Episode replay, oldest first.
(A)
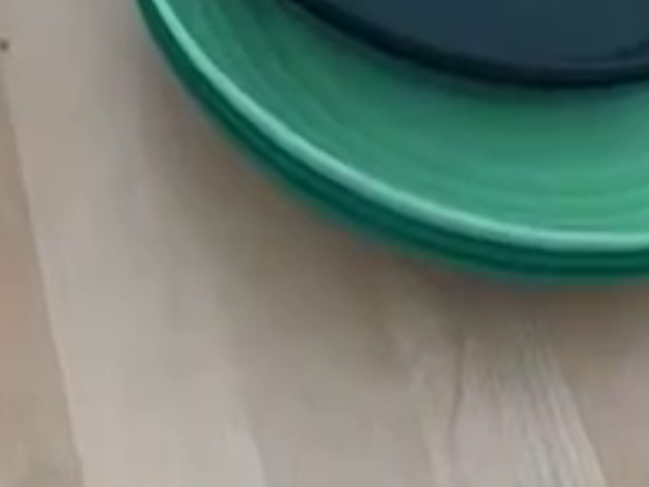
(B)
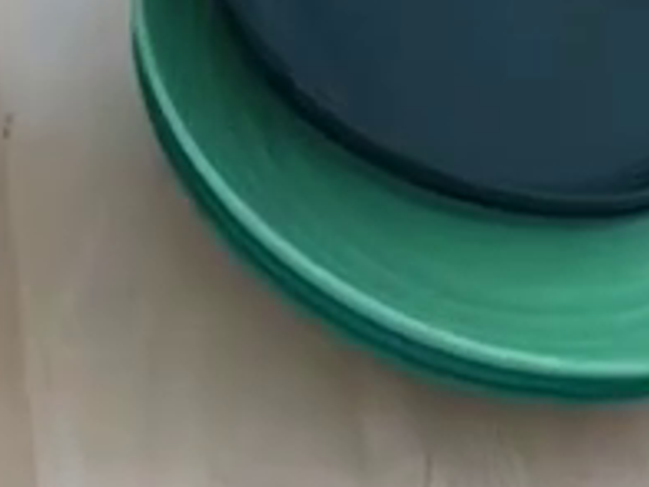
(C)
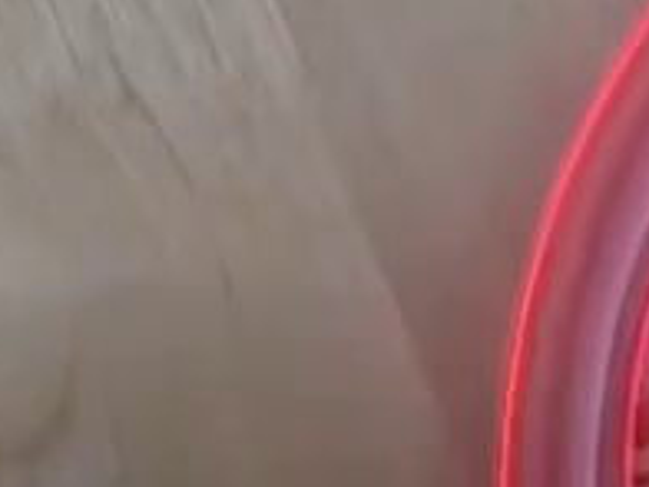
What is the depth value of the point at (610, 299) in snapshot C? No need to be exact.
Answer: It's about 112 mm away.
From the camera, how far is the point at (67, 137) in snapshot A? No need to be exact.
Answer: Close to 335 mm.
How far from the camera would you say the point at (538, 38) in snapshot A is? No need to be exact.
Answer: Its depth is about 311 mm.
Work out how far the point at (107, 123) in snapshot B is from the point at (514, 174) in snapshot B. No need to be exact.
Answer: Around 135 mm, point to point.
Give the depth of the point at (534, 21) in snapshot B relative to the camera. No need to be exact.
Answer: Looks like 359 mm.
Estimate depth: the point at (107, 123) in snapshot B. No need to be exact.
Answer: It's roughly 361 mm from the lens.
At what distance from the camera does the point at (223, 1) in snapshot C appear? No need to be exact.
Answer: Depth: 111 mm.
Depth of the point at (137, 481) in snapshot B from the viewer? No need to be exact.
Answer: I'd say 300 mm.
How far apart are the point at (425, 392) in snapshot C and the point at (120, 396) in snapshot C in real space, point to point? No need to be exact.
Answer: Approximately 31 mm.
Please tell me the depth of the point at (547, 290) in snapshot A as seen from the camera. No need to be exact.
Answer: Maybe 323 mm.
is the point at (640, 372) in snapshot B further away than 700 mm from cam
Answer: nope
